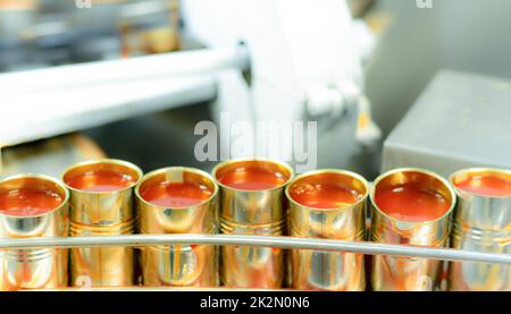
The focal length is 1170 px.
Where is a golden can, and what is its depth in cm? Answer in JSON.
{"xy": [102, 219], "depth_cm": 105.5}
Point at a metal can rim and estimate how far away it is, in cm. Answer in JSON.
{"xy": [413, 170], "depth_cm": 108.8}
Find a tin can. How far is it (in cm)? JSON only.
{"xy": [253, 222], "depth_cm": 105.7}
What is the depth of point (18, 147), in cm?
126.6
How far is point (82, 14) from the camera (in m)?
1.448
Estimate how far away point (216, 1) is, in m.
1.343
